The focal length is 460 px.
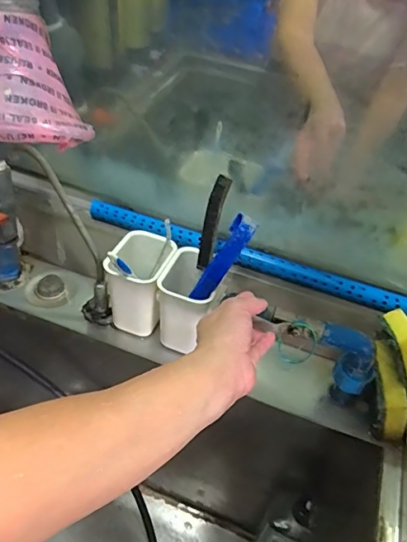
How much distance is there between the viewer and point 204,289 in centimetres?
54.5

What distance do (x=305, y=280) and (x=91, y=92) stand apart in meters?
0.433

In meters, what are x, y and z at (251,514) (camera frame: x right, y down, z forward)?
(0.086, 0.439, 0.839)

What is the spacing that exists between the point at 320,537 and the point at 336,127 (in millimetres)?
619

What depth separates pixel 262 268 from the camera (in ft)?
2.089

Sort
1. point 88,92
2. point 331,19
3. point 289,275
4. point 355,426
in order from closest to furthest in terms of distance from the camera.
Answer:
point 355,426 < point 289,275 < point 88,92 < point 331,19

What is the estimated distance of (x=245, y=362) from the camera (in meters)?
0.391

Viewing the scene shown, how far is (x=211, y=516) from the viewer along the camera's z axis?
2.768 feet

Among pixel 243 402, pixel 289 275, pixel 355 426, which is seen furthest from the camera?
pixel 243 402

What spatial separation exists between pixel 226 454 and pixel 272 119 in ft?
2.000

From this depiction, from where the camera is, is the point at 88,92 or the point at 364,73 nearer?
the point at 88,92

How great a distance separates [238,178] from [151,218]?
149 mm

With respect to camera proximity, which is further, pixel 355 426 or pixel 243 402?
pixel 243 402

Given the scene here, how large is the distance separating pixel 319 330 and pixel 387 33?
858mm

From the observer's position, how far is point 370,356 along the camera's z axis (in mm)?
519

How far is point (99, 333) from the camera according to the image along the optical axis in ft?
2.086

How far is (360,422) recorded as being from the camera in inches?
22.36

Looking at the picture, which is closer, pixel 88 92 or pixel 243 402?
pixel 88 92

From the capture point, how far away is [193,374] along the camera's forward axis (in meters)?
0.361

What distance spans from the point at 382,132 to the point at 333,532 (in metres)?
0.954

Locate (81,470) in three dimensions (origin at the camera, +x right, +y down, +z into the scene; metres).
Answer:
(-0.075, 0.122, 0.285)

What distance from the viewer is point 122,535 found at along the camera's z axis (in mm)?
814

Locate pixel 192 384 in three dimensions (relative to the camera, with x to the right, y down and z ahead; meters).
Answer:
(-0.008, 0.088, 0.356)
